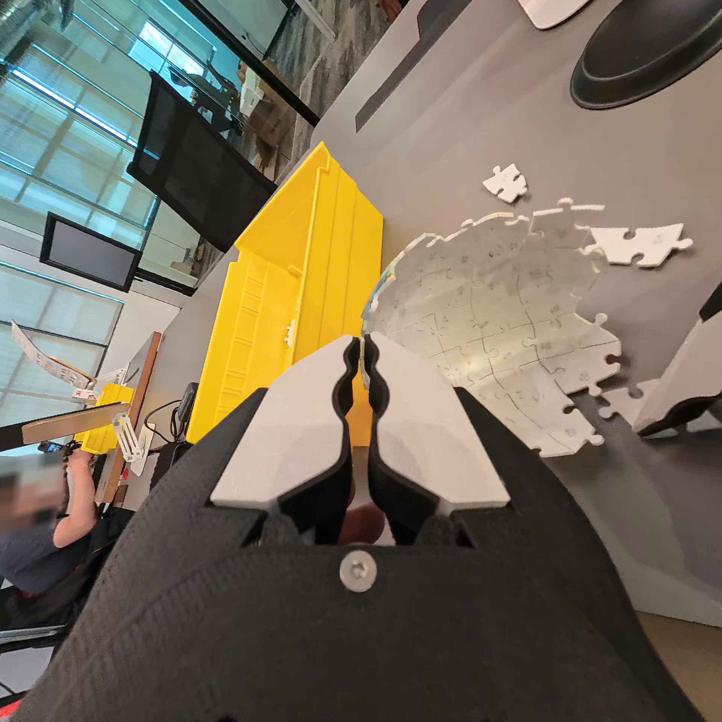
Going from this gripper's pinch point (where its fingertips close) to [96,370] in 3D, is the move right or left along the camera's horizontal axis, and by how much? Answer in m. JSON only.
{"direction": "left", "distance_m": 3.468}

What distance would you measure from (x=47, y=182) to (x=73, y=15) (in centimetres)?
227.4

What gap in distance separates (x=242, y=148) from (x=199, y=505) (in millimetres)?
6053

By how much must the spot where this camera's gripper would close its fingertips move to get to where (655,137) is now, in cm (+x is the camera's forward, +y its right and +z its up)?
(3.6, 17.4, 12.2)

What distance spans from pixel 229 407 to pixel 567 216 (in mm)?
375

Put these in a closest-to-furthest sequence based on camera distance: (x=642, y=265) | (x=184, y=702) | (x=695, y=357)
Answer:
(x=184, y=702) → (x=695, y=357) → (x=642, y=265)

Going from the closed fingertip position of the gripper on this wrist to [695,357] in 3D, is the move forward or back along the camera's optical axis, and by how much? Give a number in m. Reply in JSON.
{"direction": "back", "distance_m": 0.034}

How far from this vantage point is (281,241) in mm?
418

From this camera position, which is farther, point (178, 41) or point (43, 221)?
point (178, 41)

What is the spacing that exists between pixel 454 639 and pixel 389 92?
58.6 cm

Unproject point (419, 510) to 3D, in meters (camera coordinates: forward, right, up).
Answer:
(0.066, 0.013, -0.032)

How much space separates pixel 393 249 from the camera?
0.331 meters

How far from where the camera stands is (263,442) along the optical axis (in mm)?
76

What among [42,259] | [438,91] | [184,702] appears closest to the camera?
[184,702]

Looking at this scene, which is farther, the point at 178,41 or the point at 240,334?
the point at 178,41

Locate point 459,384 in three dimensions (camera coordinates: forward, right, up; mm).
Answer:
(188, 61, -15)

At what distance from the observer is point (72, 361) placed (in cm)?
383.8

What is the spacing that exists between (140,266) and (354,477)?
562.1 cm

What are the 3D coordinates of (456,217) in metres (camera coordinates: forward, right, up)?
(0.276, 0.087, 0.131)

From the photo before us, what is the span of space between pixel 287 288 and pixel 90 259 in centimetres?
140.1

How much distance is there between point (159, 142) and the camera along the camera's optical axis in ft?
3.201

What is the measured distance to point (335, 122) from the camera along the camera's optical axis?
0.561 m

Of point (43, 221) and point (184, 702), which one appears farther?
point (43, 221)

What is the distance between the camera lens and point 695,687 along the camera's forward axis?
4.81 inches

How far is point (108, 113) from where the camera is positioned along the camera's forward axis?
4.957 meters

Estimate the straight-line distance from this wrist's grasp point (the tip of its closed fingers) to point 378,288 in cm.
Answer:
2.9

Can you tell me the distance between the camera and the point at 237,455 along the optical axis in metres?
0.073
